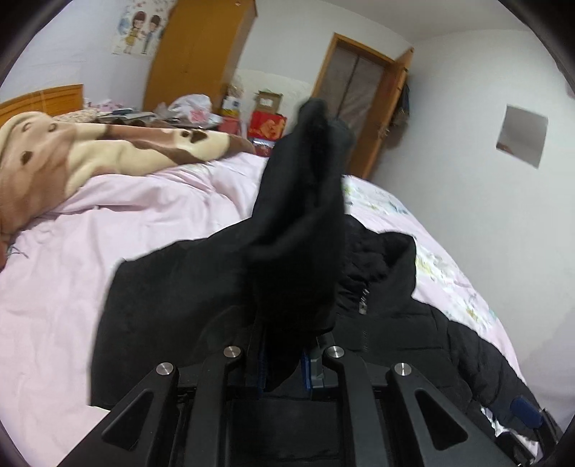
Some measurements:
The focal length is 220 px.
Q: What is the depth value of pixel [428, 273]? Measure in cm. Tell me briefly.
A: About 51.4cm from the camera.
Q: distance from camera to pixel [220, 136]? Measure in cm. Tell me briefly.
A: That's 77.8cm.
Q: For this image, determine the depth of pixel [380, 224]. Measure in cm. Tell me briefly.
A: About 71.3cm from the camera.
